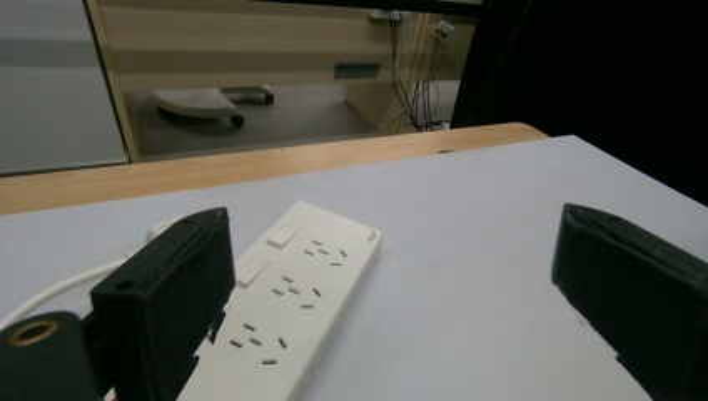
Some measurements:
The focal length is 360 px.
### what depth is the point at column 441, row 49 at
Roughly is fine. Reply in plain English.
Relative to the camera, the point at column 441, row 49 sits at a depth of 1.63 metres.

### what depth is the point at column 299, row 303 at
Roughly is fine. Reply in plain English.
Relative to the camera, the point at column 299, row 303 sits at a depth of 0.24 metres.

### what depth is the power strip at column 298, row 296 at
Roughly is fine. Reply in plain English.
Relative to the camera, the power strip at column 298, row 296 sits at a depth of 0.25 metres.

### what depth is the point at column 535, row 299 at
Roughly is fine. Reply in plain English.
Relative to the camera, the point at column 535, row 299 sits at a depth of 0.31 metres.

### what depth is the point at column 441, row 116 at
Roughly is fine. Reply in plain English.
Relative to the camera, the point at column 441, row 116 sits at a depth of 1.89 metres.

